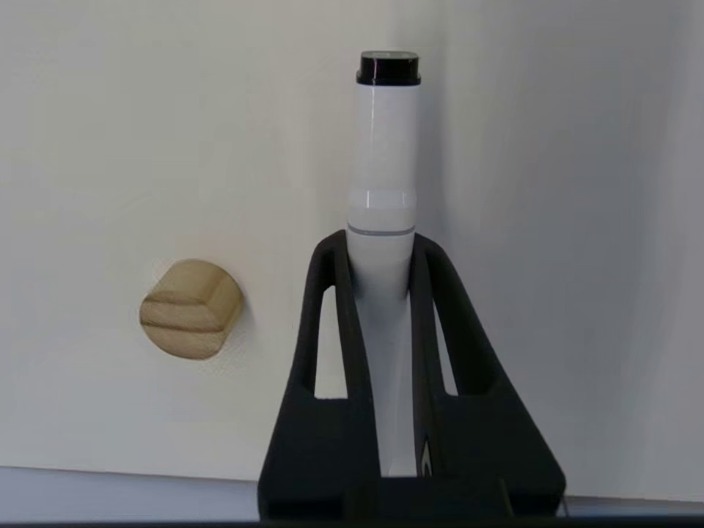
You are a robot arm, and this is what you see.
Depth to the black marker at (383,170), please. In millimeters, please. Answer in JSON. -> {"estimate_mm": 105}
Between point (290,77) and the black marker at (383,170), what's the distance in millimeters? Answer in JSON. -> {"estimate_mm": 57}
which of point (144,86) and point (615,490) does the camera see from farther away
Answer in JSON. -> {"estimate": "point (615,490)"}
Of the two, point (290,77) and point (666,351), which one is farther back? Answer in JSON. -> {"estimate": "point (666,351)"}
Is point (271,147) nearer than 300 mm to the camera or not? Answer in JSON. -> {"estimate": true}
